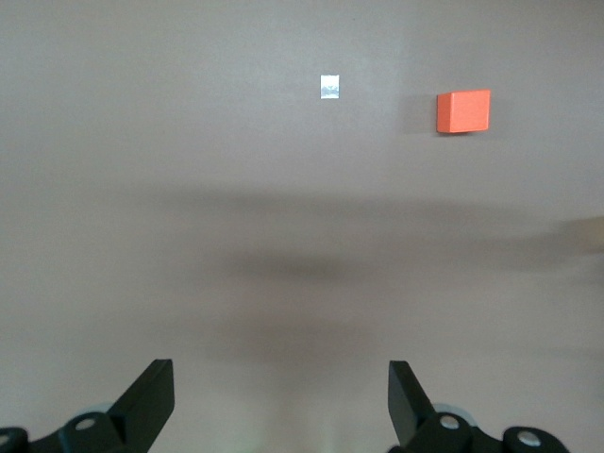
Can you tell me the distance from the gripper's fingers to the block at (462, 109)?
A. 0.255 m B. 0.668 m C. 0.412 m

C

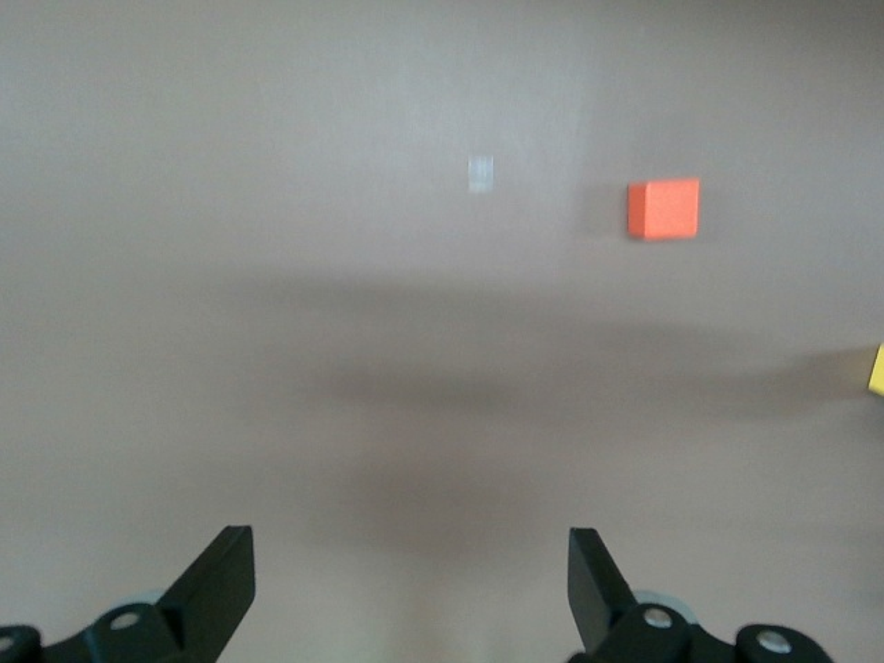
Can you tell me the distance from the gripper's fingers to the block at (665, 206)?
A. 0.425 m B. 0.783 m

A

